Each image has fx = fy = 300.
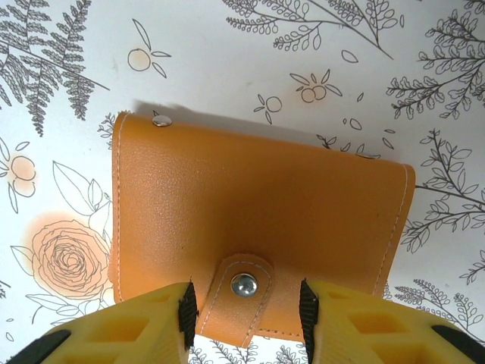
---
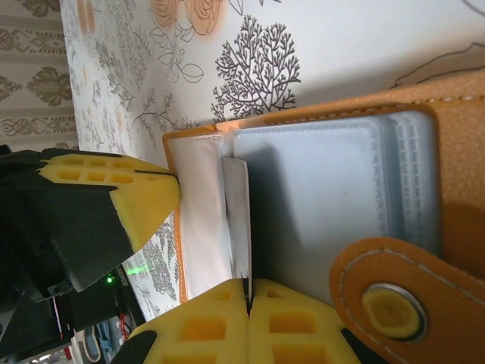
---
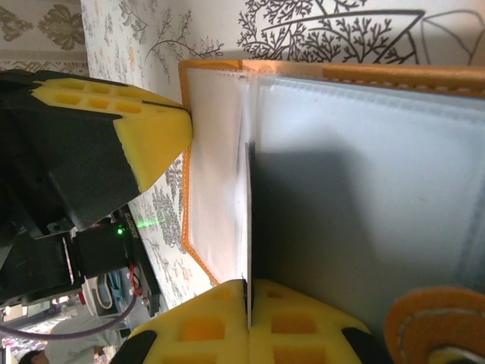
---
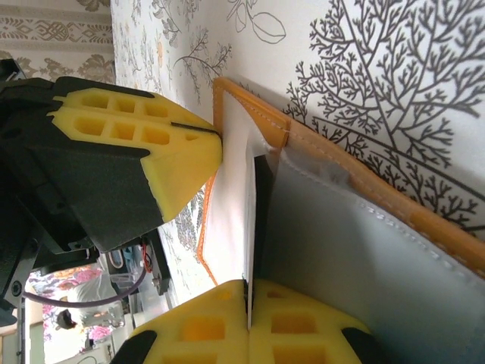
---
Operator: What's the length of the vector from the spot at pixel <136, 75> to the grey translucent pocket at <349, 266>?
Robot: 31.5 cm.
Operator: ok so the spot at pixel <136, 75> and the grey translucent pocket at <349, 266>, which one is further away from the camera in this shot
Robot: The spot at pixel <136, 75>.
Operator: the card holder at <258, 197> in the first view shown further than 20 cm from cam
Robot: Nope.
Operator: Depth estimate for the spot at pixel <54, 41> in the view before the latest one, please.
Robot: 47.8 cm.
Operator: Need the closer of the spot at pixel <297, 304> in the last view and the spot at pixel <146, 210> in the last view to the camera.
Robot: The spot at pixel <297, 304> in the last view.
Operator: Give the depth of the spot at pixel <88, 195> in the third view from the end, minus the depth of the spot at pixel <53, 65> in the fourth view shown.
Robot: -38.1 cm.
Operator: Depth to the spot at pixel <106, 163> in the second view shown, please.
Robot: 15.8 cm.
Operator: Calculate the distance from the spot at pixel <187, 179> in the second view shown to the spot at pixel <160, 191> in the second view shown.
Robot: 1.5 cm.
